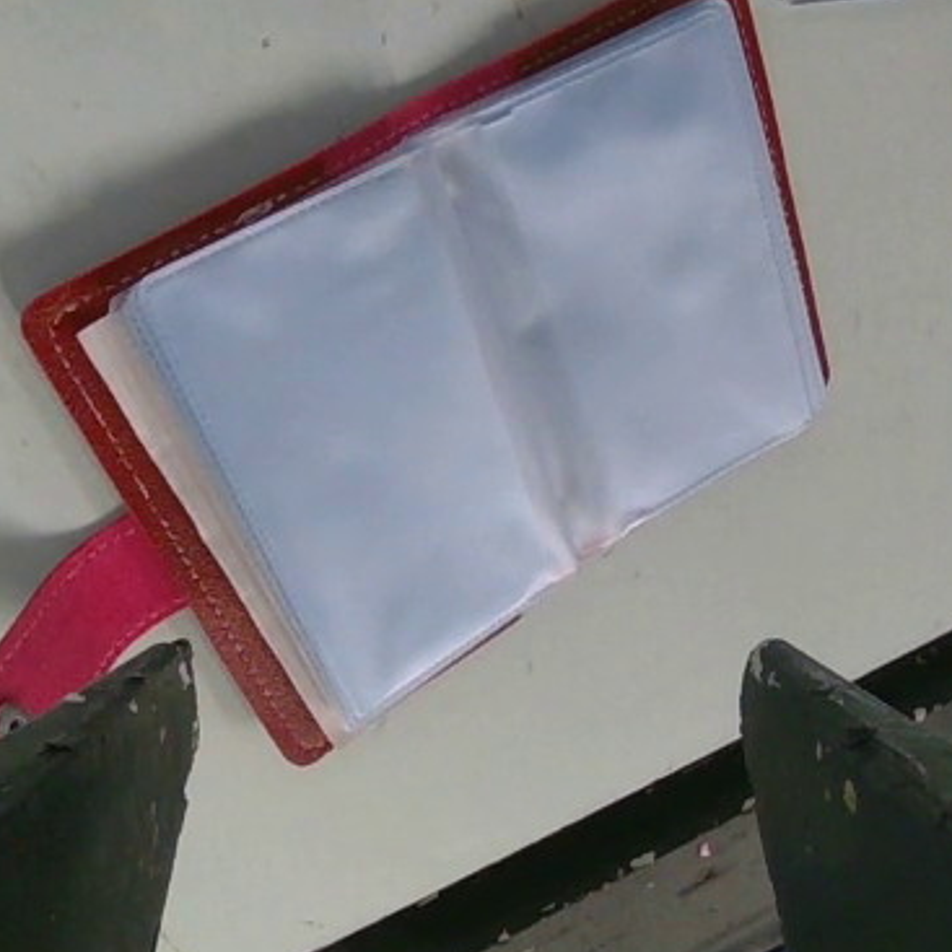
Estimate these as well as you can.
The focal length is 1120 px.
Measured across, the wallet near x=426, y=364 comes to 9.9 cm.
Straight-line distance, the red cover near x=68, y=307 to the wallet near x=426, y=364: 6.4 cm.
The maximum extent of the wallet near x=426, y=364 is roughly 14.8 cm.
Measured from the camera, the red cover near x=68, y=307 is 17.9 cm away.
